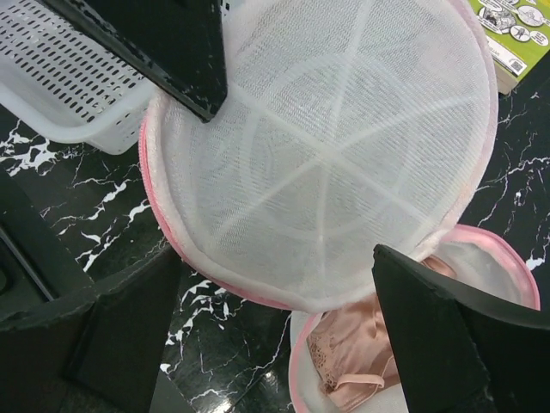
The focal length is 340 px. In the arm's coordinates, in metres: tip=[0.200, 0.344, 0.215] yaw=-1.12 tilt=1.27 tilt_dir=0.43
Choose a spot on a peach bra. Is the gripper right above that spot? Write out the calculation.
Peach bra: at (365, 357)
Going straight down, the gripper lands at: (274, 254)
Offset right in the image ≈ 0.086 m
Offset up in the image ≈ -0.046 m
Image right, in the arm's axes = (cos(yaw), sin(yaw)) = (cos(-1.12), sin(-1.12)) = (0.436, -0.900)
Image up, in the arm's axes = (-sin(yaw), cos(yaw)) = (0.900, 0.436)
Move = offset right × image right + offset up × image up = 0.086 × (0.436, -0.900) + (-0.046) × (0.900, 0.436) = (-0.004, -0.097) m
New position = tip + move = (0.200, 0.344) + (-0.004, -0.097) = (0.196, 0.247) m
Distance to move = √((-0.004)² + (-0.097)²) = 0.097 m
Lined up (within 0.02 m)? 0.097 ≥ 0.02, so no
